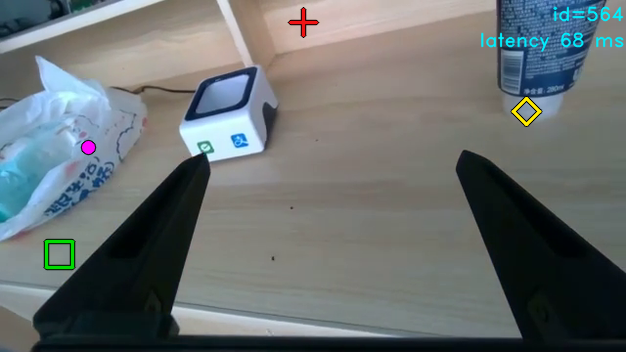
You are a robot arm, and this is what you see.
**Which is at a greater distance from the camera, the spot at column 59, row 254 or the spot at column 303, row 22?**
The spot at column 303, row 22.

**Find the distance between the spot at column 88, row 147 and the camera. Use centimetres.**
41.1 centimetres.

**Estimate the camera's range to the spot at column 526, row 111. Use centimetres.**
29.4 centimetres.

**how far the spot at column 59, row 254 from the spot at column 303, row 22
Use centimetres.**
50.8 centimetres.

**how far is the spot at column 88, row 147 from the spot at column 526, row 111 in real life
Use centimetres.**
50.1 centimetres.

